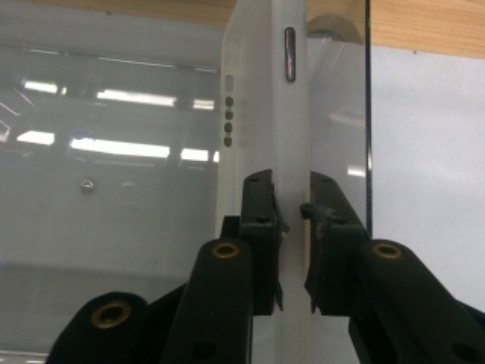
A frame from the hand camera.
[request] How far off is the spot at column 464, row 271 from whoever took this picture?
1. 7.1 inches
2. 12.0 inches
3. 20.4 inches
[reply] 1
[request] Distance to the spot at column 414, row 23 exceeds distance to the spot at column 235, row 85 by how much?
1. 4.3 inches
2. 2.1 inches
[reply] 2
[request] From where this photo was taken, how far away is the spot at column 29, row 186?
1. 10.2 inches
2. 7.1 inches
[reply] 2
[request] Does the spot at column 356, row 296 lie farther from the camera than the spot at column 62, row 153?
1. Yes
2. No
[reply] 2
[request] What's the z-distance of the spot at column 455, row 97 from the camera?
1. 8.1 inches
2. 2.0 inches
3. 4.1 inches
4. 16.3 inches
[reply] 1
